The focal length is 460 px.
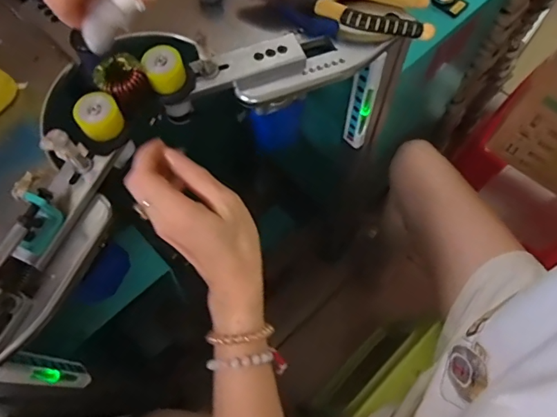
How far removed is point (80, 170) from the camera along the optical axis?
15.64 inches

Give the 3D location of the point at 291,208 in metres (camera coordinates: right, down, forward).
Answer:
(0.031, -0.001, 1.099)

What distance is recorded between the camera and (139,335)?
1.007m

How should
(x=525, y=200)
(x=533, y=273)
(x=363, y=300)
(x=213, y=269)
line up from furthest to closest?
(x=525, y=200) > (x=363, y=300) > (x=533, y=273) > (x=213, y=269)

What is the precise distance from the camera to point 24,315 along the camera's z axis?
36.2 centimetres

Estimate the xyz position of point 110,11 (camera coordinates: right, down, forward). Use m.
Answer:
(-0.111, -0.130, 0.302)

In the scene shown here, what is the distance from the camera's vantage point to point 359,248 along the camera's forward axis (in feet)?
3.861

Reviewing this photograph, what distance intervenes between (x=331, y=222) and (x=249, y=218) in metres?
0.772

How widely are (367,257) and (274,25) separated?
0.803m

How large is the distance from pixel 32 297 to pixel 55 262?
0.034m

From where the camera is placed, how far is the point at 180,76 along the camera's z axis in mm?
415

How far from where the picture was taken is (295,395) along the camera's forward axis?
1.046 metres

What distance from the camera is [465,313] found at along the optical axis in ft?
2.012

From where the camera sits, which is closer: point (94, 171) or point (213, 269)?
point (213, 269)

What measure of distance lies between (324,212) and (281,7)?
27.03 inches

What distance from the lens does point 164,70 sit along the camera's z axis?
15.95 inches

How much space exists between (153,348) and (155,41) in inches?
29.14

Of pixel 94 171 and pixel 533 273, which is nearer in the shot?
pixel 94 171

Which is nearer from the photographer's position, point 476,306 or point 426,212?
point 476,306

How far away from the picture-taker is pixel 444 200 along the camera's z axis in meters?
0.699

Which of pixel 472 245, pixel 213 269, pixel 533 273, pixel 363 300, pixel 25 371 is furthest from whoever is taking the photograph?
pixel 363 300

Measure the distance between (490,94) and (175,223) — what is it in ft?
3.197

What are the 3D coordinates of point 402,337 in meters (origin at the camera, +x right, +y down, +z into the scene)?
(0.272, 0.284, 1.007)
